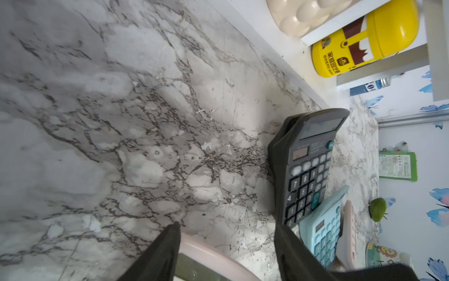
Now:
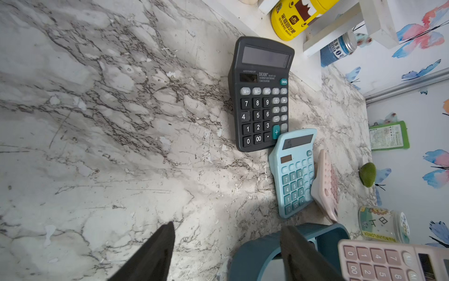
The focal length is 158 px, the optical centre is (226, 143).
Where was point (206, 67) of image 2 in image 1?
[244, 125]
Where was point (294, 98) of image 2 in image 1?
hidden
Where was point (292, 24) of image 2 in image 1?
[340, 65]
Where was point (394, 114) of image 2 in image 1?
[405, 144]
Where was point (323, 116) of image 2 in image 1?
[346, 154]
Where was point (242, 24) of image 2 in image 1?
[283, 62]
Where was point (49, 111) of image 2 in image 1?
[47, 250]
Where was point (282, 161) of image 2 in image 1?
[316, 230]
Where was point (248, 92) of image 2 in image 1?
[299, 171]
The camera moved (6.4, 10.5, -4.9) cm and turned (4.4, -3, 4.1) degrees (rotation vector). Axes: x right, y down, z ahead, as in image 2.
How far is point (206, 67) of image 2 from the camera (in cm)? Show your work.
Same point in image 1: (244, 125)
Lens distortion: small, but non-square pixels can throw off triangulation
Depth ≈ 24.9 cm
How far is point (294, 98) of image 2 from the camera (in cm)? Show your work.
Same point in image 1: hidden, so can't triangulate
Depth ≈ 37.5 cm
